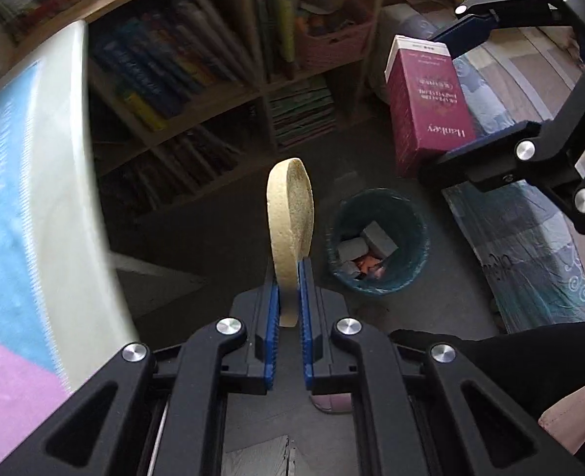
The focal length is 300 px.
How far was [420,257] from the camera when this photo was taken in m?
0.658

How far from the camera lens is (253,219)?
3.160ft

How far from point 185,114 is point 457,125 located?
2.125ft

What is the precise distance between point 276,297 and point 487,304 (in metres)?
1.063

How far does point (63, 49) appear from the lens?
0.225 metres

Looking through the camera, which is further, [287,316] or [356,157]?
[356,157]

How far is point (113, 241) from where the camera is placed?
0.676 metres

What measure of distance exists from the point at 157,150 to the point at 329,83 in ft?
2.055

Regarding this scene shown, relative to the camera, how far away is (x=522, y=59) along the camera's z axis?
56.3cm

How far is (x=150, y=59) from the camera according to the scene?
1.498 feet

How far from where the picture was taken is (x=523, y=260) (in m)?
0.591

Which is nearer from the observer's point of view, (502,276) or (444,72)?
(444,72)

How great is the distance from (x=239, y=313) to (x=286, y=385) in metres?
0.879

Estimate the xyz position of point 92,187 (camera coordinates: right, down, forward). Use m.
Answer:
(-0.160, -0.035, 0.200)

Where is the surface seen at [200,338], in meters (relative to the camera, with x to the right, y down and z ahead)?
(-0.024, 0.027, 0.075)

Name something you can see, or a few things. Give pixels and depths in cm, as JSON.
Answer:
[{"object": "bookshelf", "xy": [210, 54], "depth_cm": 49.3}, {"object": "teal waste bin", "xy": [379, 240], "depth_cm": 81.8}, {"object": "carton", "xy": [428, 108], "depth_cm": 10.4}, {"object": "round yellow sponge disc", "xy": [291, 216], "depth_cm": 10.3}, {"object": "patterned blanket", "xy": [548, 236], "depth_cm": 48.7}]

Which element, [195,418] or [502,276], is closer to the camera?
[195,418]

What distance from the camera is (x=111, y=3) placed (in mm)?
260
